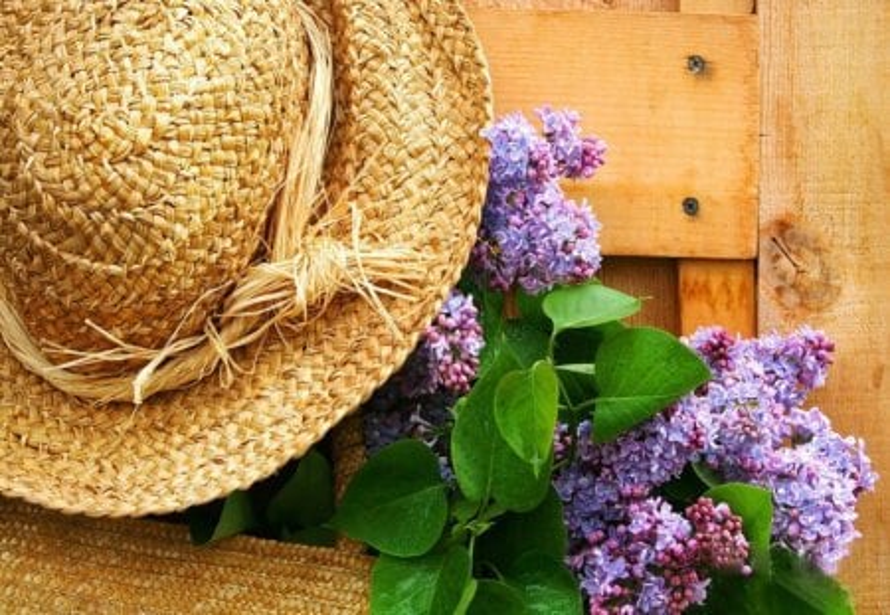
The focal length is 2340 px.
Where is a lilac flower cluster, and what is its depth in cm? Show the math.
Position in the image: (784, 438)
Opposite edges: (718, 329), (841, 558)
Size in the image = √((841 − 718)² + (558 − 329)²) = 260 px
Actual size ≈ 14.3 cm
Distance = focal length × actual size / size in the image = 2340 × 14.3 / 260 = 128.7 cm
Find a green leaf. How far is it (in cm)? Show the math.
Position in the image: (491, 449)
Opposite edges: (477, 380), (509, 509)
Size in the image = √((509 − 477)² + (509 − 380)²) = 133 px
Actual size ≈ 7.1 cm
Distance = focal length × actual size / size in the image = 2340 × 7.1 / 133 = 124.9 cm
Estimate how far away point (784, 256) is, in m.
1.427
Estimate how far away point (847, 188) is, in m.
1.435
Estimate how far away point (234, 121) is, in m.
1.228
